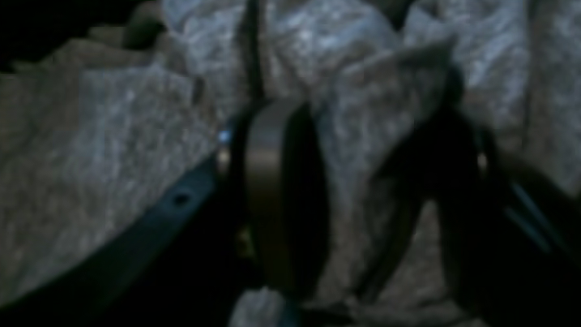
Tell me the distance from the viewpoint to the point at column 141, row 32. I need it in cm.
About 15.9 cm
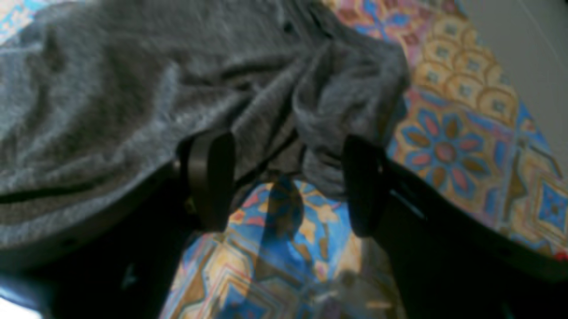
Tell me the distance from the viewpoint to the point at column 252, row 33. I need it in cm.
About 19.5 cm
